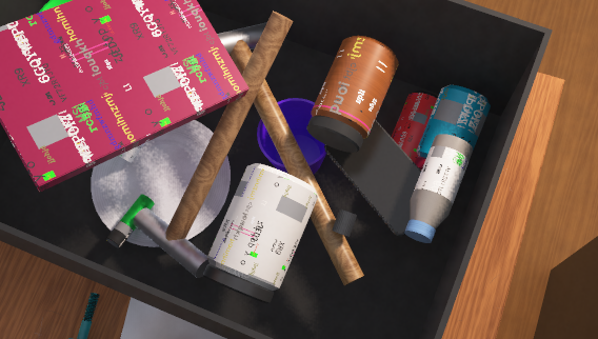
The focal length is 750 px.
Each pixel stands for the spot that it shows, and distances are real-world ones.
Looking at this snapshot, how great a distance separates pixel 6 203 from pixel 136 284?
35.0cm

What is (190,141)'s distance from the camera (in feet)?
3.172

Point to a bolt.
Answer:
(85, 327)

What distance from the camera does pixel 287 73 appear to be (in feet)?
3.288

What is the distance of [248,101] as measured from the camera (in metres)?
0.836

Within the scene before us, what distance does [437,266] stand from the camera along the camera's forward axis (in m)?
0.908

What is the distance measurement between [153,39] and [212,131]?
20.9 cm

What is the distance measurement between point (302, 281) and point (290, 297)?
0.080 ft

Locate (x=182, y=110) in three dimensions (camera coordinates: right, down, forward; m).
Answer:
(-0.121, -0.062, 0.781)

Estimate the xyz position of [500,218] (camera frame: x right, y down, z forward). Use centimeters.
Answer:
(25.1, 6.1, 92.7)

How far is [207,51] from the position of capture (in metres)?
0.809

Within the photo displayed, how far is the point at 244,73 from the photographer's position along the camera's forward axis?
830 mm

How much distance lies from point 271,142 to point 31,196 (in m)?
0.317

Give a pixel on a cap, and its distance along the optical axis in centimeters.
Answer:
[344,222], 81.2 centimeters

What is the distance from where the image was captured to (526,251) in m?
1.857

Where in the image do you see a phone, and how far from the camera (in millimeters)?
[381, 176], 846 millimeters

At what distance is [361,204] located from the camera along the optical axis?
938 millimetres
